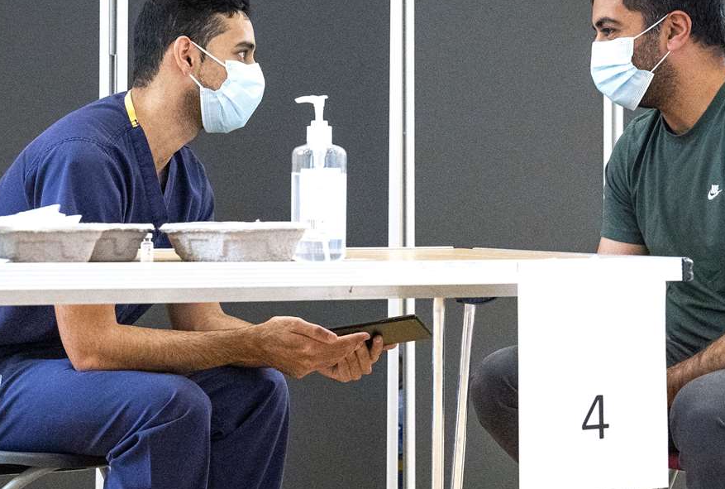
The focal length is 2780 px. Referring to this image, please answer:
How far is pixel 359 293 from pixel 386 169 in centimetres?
360

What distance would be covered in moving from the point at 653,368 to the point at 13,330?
1.57 m

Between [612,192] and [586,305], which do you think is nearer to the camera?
[586,305]

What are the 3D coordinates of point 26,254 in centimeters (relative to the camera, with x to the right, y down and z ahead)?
(-37, 1, 309)

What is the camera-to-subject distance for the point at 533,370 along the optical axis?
3.45 m

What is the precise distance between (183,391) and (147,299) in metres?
1.26

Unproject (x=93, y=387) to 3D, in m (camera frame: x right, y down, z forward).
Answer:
(-0.43, 0.23, 4.47)

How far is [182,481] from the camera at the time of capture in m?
4.38

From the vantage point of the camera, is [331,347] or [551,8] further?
[551,8]

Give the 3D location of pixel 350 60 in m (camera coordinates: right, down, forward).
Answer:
(-0.03, -0.46, 6.95)

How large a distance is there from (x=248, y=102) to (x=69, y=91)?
2078 mm

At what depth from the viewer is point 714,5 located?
498 cm

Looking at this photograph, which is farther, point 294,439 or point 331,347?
point 294,439

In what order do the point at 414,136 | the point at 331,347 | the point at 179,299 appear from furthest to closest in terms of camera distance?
the point at 414,136 → the point at 331,347 → the point at 179,299

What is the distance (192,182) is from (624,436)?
5.99 feet

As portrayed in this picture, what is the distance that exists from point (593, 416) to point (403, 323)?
1.90 ft

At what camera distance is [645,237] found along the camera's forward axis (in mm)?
5115

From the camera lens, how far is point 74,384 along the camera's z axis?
4.51 metres

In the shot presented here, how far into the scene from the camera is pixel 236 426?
5.03m

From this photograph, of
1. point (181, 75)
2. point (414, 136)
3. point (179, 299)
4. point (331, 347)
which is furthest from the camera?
point (414, 136)

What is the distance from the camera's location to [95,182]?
15.1 feet

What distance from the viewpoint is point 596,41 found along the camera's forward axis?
5.03 m

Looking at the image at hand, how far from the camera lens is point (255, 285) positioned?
3.12 metres
